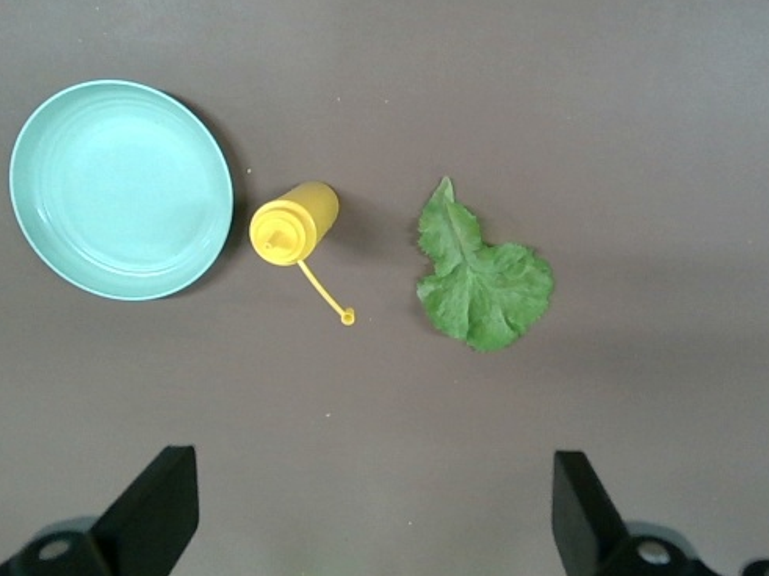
I need to move sideways to line up with the green lettuce leaf, and the move is 75 mm to the right.
Depth-wise, along the approach, the yellow squeeze bottle lies in front of the fingers by 258 mm.
The lateral correction needed for the yellow squeeze bottle is to the left.
The green lettuce leaf is at a depth of 576 mm.
On the wrist cam picture, the yellow squeeze bottle is away from where the fingers aim, vertically, by 43 mm up.
